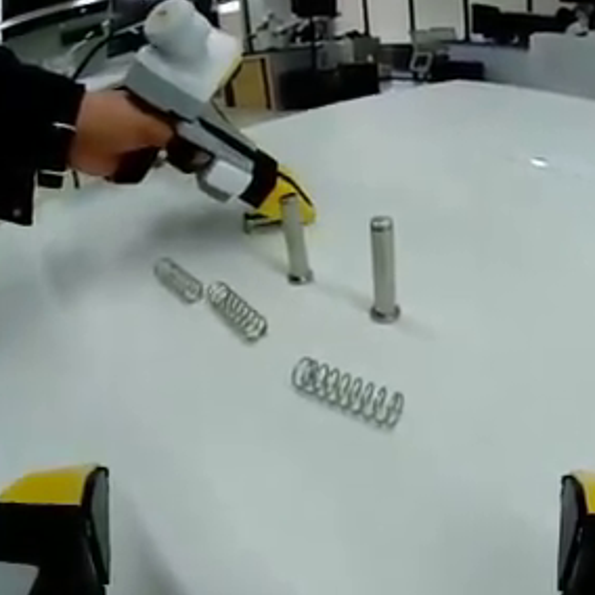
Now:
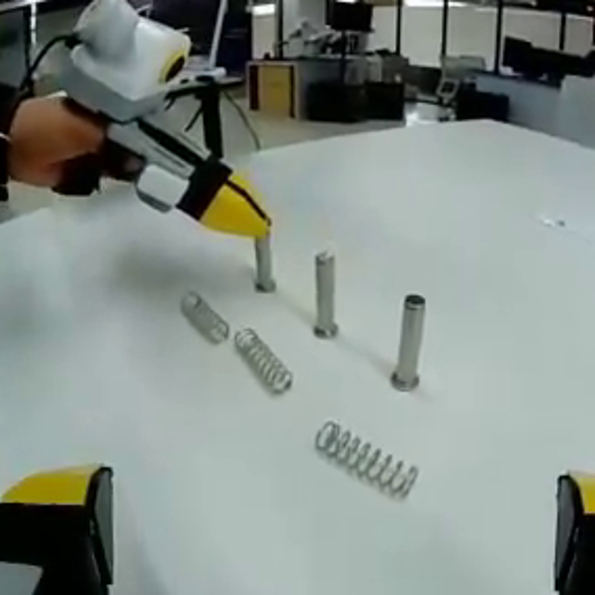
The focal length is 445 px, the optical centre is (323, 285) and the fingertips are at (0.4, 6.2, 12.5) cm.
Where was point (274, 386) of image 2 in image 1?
[248, 334]
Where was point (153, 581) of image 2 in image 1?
[149, 551]
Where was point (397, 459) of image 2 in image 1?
[379, 387]
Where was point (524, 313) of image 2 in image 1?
[507, 243]
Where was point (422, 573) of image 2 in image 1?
[416, 505]
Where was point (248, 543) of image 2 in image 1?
[229, 491]
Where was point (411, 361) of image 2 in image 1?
[388, 291]
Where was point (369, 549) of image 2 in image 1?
[357, 485]
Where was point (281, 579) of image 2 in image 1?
[265, 525]
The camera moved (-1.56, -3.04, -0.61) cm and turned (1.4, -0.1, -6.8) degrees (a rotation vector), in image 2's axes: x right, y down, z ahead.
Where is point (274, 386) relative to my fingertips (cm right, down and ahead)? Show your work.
Same point in image 1: (248, 334)
Lens distortion: small
Corrected for the turn = (248, 334) rotated by (-1.4, 0.1, 6.8) degrees = (243, 336)
Shift in y = 336 - 386 = -50 px
Pixels from centre = 336 - 285 = 51 px
Depth = (focal length * move down - pixels from centre * move ahead) / shift = (445 * (-3.04) - 51 * (-0.61)) / (-50) = (-1352.8 - (-31.11)) / (-50) = -1321.69 / (-50) = 26.4 cm
Right of the camera = (x - centre x) * depth / focal length = (274 - 323) * 26.4 / 445 = -2.9 cm
Down from the camera = (y - centre y) * depth / focal length = (386 - 285) * 26.4 / 445 = 6.0 cm
Offset = (right, down, depth) - fingertips = (-2.9, 6.0, 26.4) - (0.4, 6.2, 12.5) = (-3.3, -0.2, 13.9) cm
Between the fingers? no
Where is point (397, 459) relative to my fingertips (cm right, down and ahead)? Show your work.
Same point in image 1: (379, 387)
Lens distortion: too large to triangulate
Depth by eye ≈ 20.8 cm
Right of the camera ≈ 3.7 cm
Down from the camera ≈ 8.7 cm
Offset = (right, down, depth) - fingertips = (3.7, 8.7, 20.8) - (0.4, 6.2, 12.5) = (3.3, 2.5, 8.3) cm
Between the fingers? no
